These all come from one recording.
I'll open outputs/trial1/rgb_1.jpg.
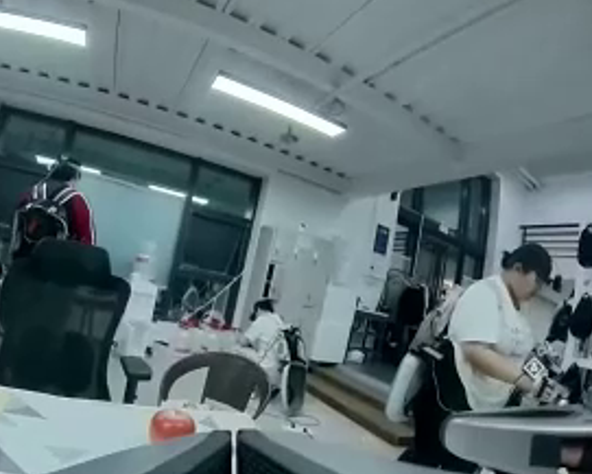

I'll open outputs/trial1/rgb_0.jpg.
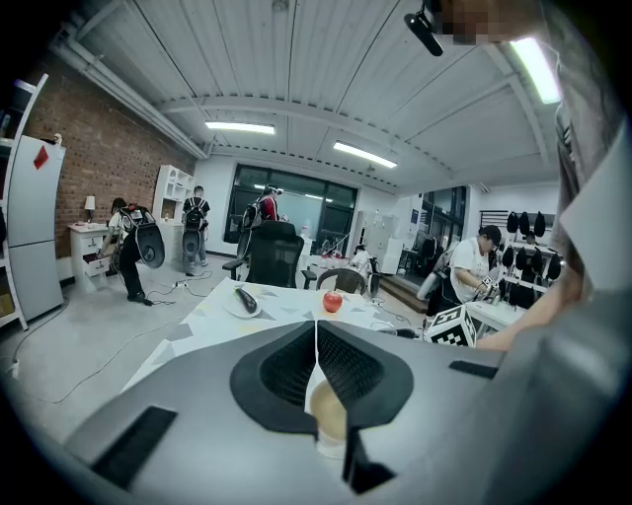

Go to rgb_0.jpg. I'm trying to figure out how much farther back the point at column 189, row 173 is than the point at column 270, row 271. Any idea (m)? Around 1.60 m
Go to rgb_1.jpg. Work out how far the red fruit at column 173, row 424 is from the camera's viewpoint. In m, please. Around 0.45 m
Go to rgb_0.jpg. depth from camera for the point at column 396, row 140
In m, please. Around 2.00 m
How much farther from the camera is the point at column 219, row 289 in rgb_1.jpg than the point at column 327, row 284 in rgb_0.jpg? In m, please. 2.39 m
